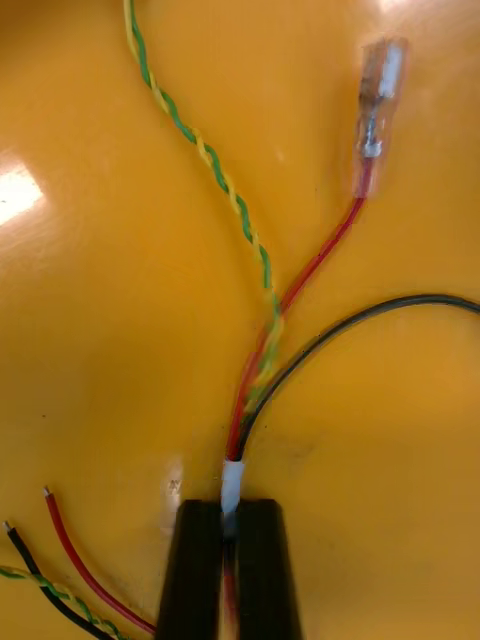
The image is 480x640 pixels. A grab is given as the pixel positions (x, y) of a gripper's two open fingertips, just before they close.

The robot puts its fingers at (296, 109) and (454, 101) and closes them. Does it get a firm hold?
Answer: Yes

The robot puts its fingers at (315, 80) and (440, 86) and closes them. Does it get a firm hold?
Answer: Yes

